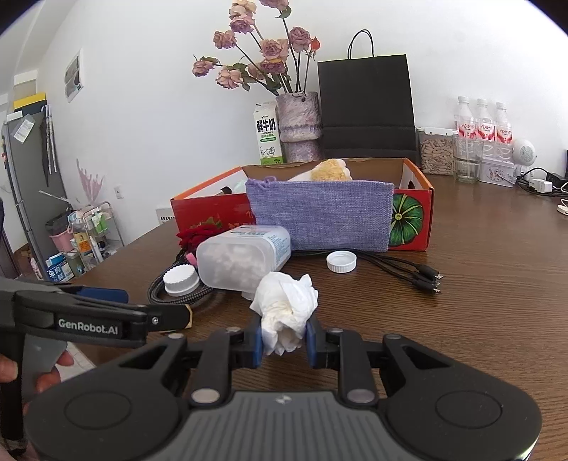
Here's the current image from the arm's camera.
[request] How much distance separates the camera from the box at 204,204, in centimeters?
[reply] 32.1
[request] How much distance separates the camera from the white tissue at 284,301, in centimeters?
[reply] 13.2
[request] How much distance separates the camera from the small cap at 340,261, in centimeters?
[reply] 26.1
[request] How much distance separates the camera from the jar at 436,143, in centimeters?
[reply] 54.8
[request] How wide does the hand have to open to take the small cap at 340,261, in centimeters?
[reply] 3.0
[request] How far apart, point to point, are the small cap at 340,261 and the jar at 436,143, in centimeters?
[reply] 53.0
